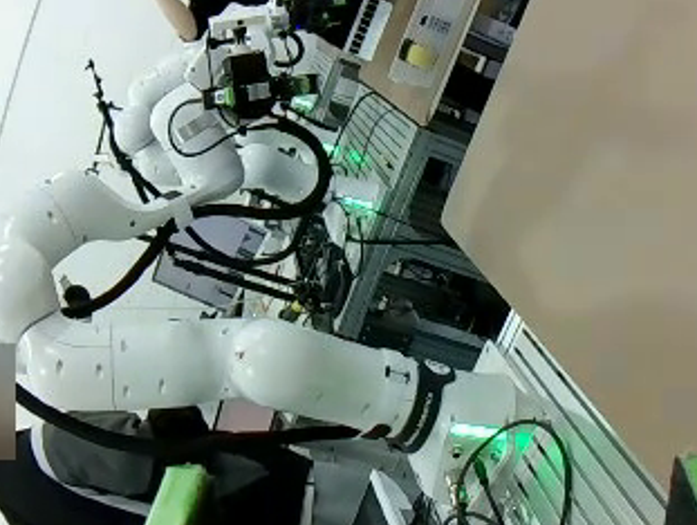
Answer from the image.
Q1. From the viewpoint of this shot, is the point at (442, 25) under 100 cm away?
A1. nope

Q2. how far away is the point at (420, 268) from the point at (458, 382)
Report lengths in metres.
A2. 1.599 m

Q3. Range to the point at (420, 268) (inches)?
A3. 104.0 in

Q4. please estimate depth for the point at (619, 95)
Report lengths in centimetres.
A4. 78.8 cm

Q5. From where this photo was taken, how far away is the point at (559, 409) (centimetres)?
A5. 97.3 cm

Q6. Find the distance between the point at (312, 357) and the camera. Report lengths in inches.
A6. 38.4 in

